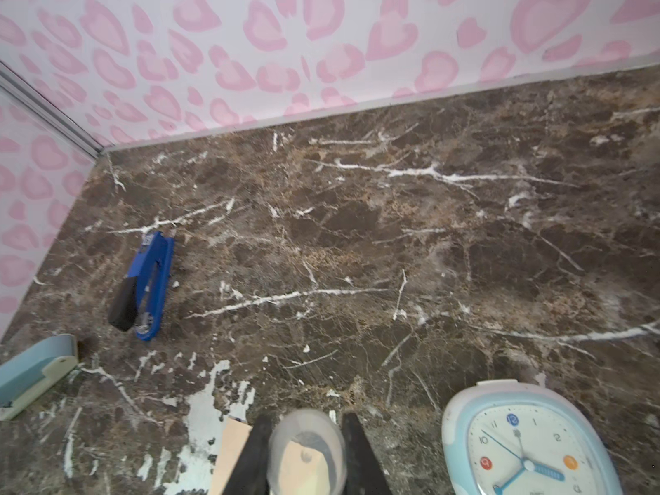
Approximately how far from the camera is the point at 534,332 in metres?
0.27

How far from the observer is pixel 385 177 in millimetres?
384

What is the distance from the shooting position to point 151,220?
1.551 feet

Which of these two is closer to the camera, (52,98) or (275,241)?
(275,241)

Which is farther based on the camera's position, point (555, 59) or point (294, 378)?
point (555, 59)

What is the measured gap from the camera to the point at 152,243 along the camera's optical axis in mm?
394

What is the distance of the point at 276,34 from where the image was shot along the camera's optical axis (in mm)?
398

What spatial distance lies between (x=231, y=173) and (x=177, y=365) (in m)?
0.29

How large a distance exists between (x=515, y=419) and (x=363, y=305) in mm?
153

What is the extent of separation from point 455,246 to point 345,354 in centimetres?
16.6

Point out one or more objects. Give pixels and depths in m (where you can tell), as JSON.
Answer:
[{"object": "pale blue stapler", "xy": [17, 380], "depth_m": 0.339}, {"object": "envelope", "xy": [232, 450]}]

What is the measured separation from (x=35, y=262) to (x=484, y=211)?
86.1 centimetres

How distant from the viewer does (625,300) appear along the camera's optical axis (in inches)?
10.60

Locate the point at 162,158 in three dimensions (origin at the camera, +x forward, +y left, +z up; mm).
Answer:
(541, 346, 172)

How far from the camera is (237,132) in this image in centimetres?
50.9

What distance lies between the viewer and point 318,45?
15.98 inches

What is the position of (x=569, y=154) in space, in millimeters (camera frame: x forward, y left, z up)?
(336, -263, 97)

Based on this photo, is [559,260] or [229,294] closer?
[559,260]
